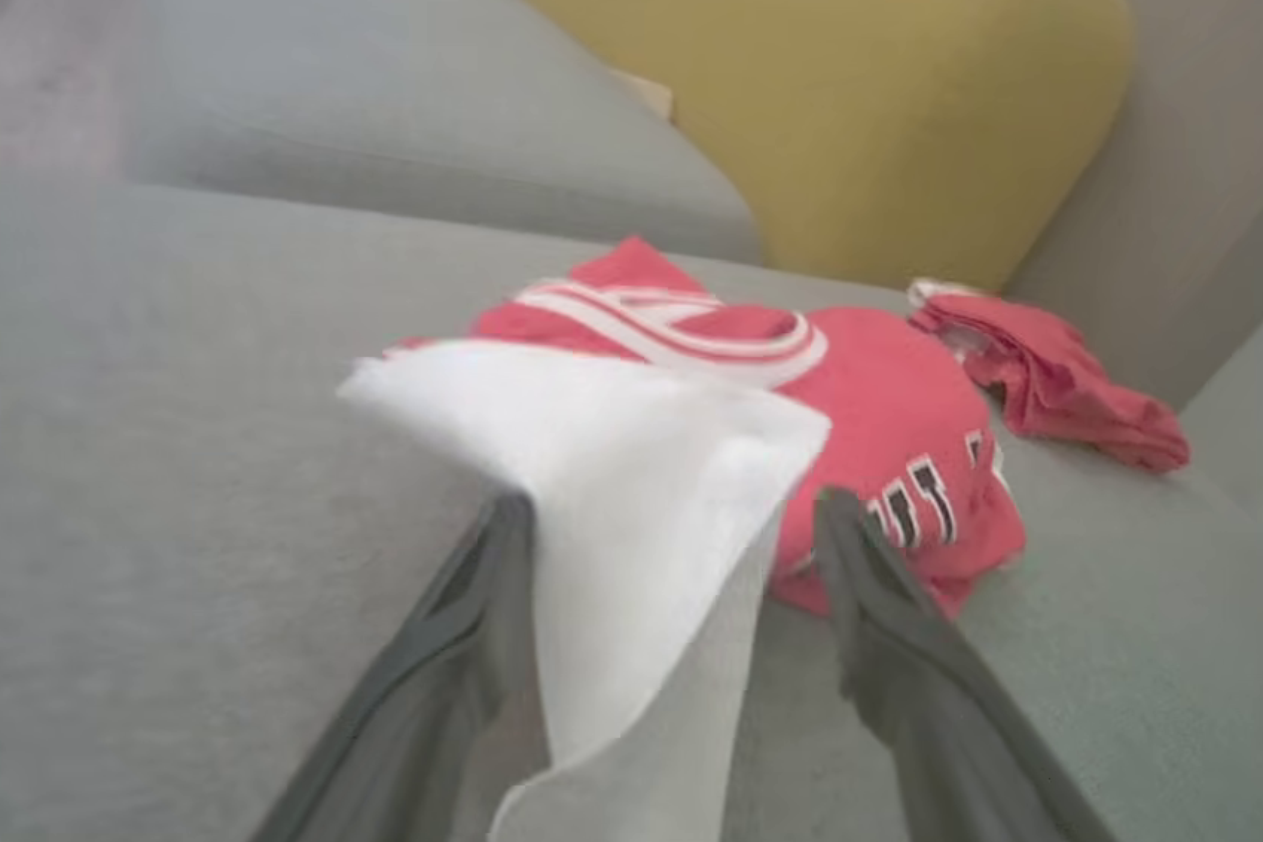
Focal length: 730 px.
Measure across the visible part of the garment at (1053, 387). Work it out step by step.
Real size ≈ 19.8 cm
Edges: (924, 280), (1152, 470)
Size in the image = √((1152 - 924)² + (470 - 280)²) = 297 px
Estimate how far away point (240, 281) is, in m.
0.273
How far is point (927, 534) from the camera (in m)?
0.222
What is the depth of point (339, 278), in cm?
30.0
